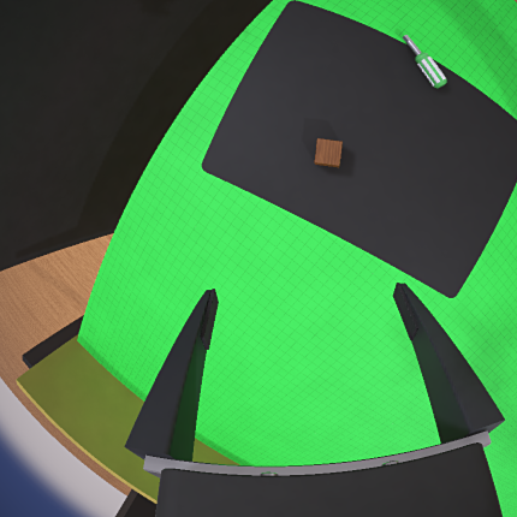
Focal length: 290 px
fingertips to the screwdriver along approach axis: 26.9 centimetres
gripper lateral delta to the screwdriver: right 17.8 centimetres
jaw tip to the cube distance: 23.4 centimetres
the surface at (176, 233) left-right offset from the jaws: left 17.6 centimetres
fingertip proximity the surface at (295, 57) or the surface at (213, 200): the surface at (213, 200)
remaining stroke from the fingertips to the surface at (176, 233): 25.1 centimetres
